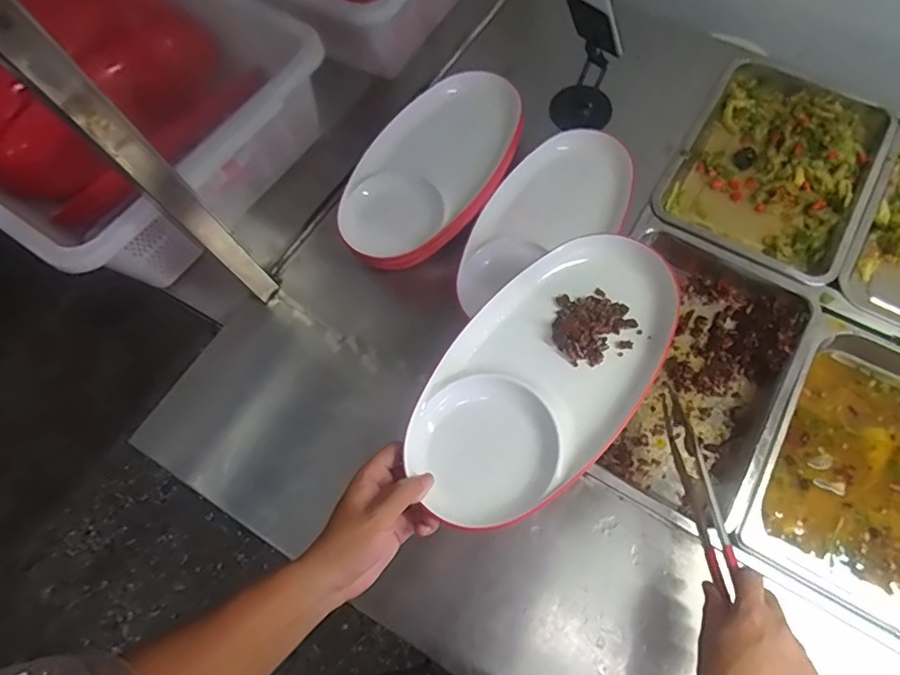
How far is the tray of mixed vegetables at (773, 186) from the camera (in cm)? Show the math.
Opposite edges: (693, 129), (866, 204)
Physical span ≈ 27.9 cm
Span in pixels = √((866 - 693)² + (204 - 129)²) = 189 px
Focal length ≈ 530 px
Depth = focal length × physical span / span in pixels = 530 × 27.9 / 189 = 78.2 cm
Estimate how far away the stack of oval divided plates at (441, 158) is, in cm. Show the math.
Opposite edges: (351, 249), (514, 86)
Physical span ≈ 32.0 cm
Span in pixels = √((514 - 351)² + (249 - 86)²) = 231 px
Depth = focal length × physical span / span in pixels = 530 × 32.0 / 231 = 73.4 cm
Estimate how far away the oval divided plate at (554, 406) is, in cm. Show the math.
Opposite edges: (649, 247), (437, 520)
Physical span ≈ 34.0 cm
Span in pixels = √((649 - 437)² + (520 - 247)²) = 346 px
Depth = focal length × physical span / span in pixels = 530 × 34.0 / 346 = 52.1 cm
